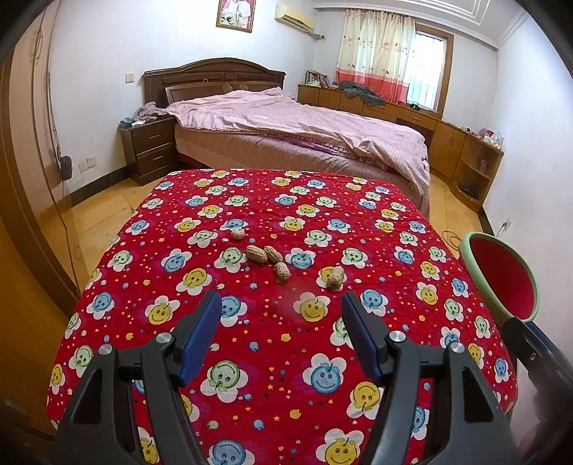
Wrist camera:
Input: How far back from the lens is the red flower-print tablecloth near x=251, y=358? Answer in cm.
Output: 17.4
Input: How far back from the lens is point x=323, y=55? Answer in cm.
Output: 285.9
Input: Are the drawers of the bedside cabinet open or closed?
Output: Closed
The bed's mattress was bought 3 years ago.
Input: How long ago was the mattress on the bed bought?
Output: It was bought 3 years ago.
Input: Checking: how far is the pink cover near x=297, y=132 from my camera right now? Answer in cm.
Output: 107.3
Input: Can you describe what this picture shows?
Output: A bedroom seen past black gripper fingers, with a table covered in a red floral cloth holding several small brown lumps, and a bed with a pink cover behind it.
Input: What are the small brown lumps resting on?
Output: The flowery red tablecloth
